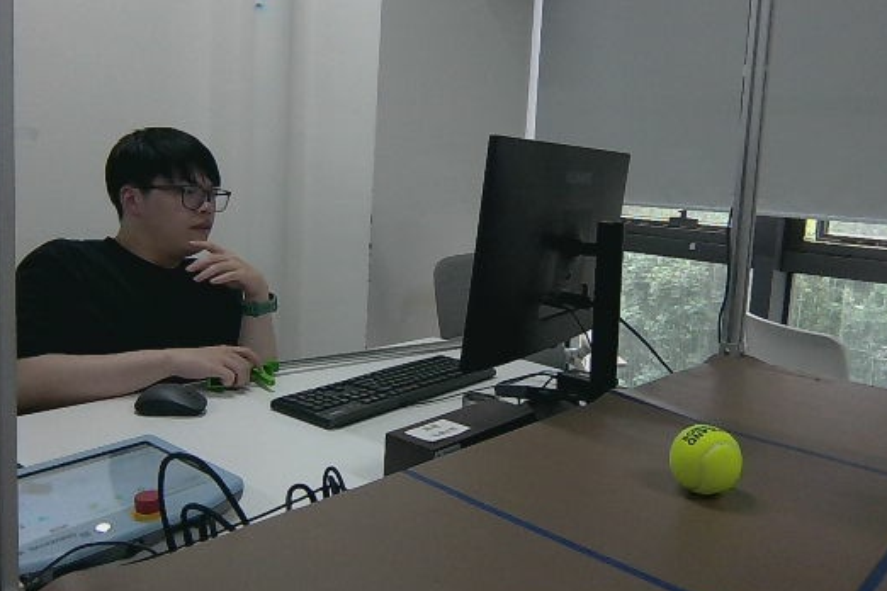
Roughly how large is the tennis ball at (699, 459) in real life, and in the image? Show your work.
Physical span ≈ 6.6 cm
Opposite edges: (670, 459), (741, 459)
Span in the image = 741 - 670 = 71 px
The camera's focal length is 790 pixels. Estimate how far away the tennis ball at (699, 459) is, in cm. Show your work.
Distance from the camera = focal length × physical span / span in the image = 790 × 6.6 / 71 = 73.4 cm
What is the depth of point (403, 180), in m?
2.52
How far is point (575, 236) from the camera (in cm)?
125.1
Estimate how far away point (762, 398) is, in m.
1.11
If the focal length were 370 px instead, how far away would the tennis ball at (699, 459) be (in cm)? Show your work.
Distance from the camera = focal length × physical span / span in the image = 370 × 6.6 / 71 = 34.4 cm
